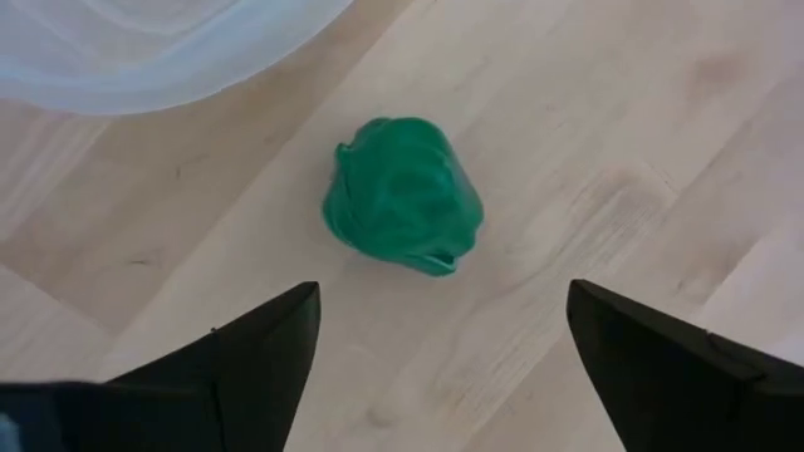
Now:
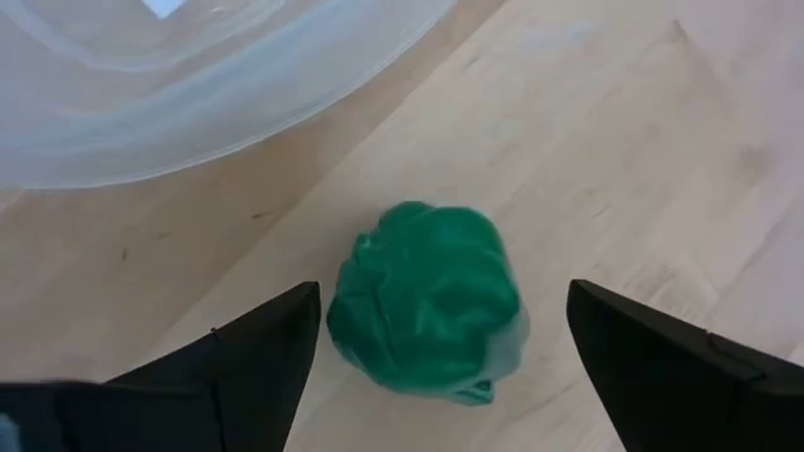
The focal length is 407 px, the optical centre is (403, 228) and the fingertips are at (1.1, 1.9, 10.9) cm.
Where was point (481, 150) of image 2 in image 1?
[451, 74]
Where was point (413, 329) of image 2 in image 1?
[373, 204]
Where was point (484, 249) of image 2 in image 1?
[430, 147]
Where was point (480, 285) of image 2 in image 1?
[424, 172]
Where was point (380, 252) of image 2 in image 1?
[350, 154]
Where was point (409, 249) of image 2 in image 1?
[371, 150]
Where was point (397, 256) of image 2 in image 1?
[361, 155]
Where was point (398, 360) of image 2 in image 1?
[366, 230]
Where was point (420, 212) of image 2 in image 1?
[382, 123]
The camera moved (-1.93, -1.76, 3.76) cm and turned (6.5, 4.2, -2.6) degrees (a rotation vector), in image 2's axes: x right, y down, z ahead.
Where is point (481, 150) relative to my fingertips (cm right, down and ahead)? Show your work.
Same point in image 1: (451, 74)
Lens distortion: small
Without the rotation = (451, 74) rotated by (-6.5, -4.2, 2.6) degrees = (425, 127)
Disparity in x = 425 − 481 = -56 px
Pixels from centre = 425 − 403 = 22 px
Depth = (focal length × move right − pixels from centre × move ahead) / disparity = (407 × (-1.93) − 22 × 3.76) / (-56) = (-785.51 − 82.72) / (-56) = -868.23 / (-56) = 15.5 cm
Right of the camera = (x − centre x) × depth / focal length = (481 − 403) × 15.5 / 407 = 3.0 cm
Down from the camera = (y − centre y) × depth / focal length = (150 − 228) × 15.5 / 407 = -3.0 cm
Offset = (right, down, depth) − fingertips = (3.0, -3.0, 15.5) − (1.1, 1.9, 10.9) = (1.9, -4.9, 4.6) cm
Between the fingers? no
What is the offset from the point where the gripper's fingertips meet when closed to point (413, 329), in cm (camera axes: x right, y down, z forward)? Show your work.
Same point in image 1: (373, 204)
Lens distortion: small
Without the rotation = (373, 204) rotated by (-6.5, -4.2, 2.6) degrees = (343, 248)
Disparity in y = 248 − 329 = -81 px
Pixels from centre = 248 − 228 = 20 px
Depth = (focal length × move down − pixels from centre × move ahead) / disparity = (407 × (-1.76) − 20 × 3.76) / (-81) = (-716.32 − 75.2) / (-81) = -791.52 / (-81) = 9.8 cm
Right of the camera = (x − centre x) × depth / focal length = (413 − 403) × 9.8 / 407 = 0.2 cm
Down from the camera = (y − centre y) × depth / focal length = (329 − 228) × 9.8 / 407 = 2.4 cm
Offset = (right, down, depth) − fingertips = (0.2, 2.4, 9.8) − (1.1, 1.9, 10.9) = (-0.9, 0.5, -1.1) cm
Between the fingers? yes
